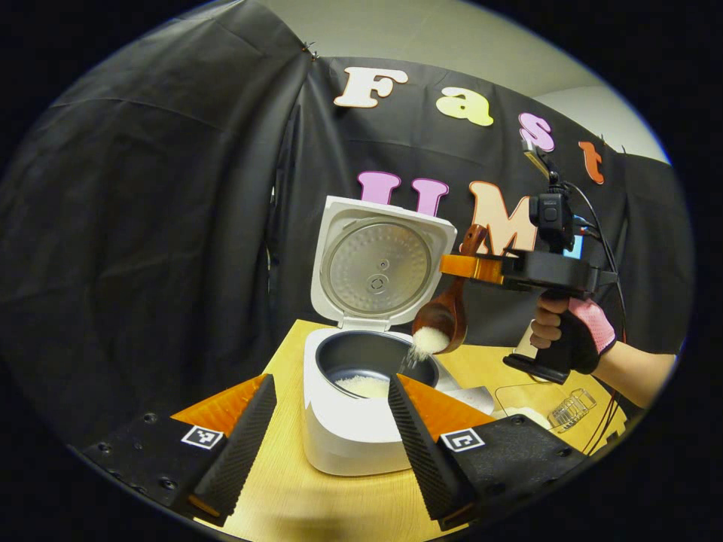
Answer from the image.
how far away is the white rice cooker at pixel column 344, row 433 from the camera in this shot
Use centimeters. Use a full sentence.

The range from the camera to the white rice cooker at pixel column 344, row 433 is 16.0 cm.

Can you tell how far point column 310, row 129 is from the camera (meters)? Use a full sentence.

The camera is separated from point column 310, row 129 by 0.709 m.

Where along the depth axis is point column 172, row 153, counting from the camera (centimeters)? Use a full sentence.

Along the camera's viewing axis, point column 172, row 153 is 32.1 cm out.

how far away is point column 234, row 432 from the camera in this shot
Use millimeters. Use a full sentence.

Point column 234, row 432 is at a depth of 67 mm.

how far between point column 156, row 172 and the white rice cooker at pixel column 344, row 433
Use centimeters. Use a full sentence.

Measured in 3D, the distance from point column 156, row 172 to the white rice cooker at pixel column 344, row 433 is 56.1 cm.

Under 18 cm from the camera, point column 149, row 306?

No.

